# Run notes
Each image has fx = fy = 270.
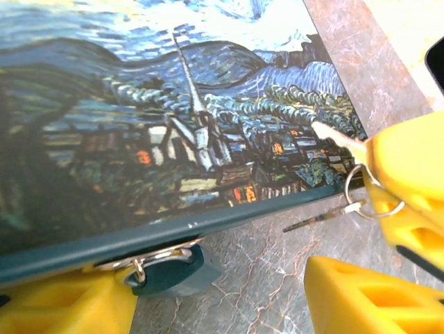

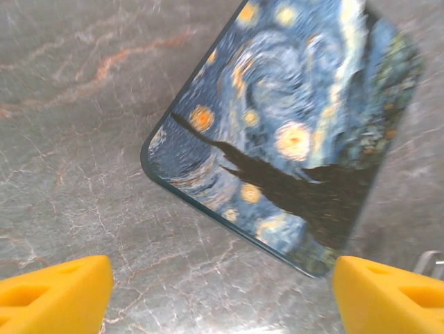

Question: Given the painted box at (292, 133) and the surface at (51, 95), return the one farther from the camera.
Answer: the surface at (51, 95)

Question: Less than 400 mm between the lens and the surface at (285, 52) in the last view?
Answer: yes

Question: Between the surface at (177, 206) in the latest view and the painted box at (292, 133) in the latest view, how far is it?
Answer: 103 mm

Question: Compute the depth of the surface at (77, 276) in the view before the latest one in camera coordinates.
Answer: 74 mm

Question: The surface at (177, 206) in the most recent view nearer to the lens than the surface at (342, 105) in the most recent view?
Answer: no

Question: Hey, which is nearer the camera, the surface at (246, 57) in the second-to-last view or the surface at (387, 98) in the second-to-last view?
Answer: the surface at (246, 57) in the second-to-last view

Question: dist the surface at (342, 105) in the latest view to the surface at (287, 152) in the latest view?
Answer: 49 mm

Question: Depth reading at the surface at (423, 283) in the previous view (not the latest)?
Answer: 224 mm

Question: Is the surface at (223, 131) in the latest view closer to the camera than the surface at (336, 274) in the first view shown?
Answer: no

